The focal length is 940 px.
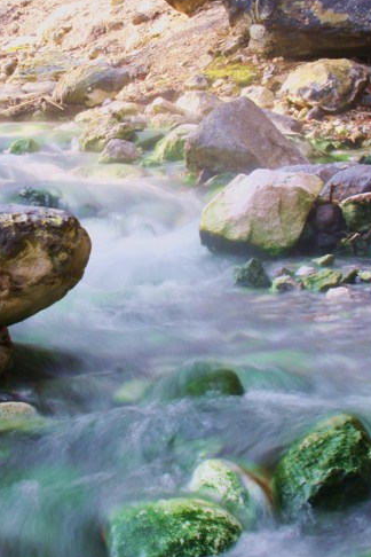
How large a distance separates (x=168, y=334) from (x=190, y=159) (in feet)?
8.92

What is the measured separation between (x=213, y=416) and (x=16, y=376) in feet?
2.95

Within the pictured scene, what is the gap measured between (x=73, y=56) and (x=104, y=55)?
0.54 metres

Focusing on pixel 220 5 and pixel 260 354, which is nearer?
pixel 260 354

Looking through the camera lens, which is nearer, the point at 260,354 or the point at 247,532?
the point at 247,532

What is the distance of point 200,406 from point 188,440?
0.95ft

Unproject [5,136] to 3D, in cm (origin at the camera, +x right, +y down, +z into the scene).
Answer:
(-175, -137, 894)

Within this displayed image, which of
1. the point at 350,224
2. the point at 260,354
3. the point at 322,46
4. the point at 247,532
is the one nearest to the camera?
the point at 247,532

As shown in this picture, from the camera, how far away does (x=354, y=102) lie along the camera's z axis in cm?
827

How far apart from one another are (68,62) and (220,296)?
24.3ft

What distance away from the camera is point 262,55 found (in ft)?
31.1

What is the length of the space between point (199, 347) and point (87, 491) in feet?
4.43

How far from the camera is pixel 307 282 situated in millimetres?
5195

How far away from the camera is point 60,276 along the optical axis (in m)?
3.88

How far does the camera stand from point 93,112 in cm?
934

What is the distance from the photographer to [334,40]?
8.67 meters

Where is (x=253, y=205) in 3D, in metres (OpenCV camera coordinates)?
(0.41, -0.44, 5.61)

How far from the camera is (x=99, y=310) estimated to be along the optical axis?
4.93 metres

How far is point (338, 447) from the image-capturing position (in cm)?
313

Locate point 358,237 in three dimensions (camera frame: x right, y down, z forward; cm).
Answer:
(103, -25, 562)

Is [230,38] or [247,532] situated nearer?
[247,532]

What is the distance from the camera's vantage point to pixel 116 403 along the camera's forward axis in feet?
12.5

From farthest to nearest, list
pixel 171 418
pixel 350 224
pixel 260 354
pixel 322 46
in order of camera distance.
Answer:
pixel 322 46
pixel 350 224
pixel 260 354
pixel 171 418
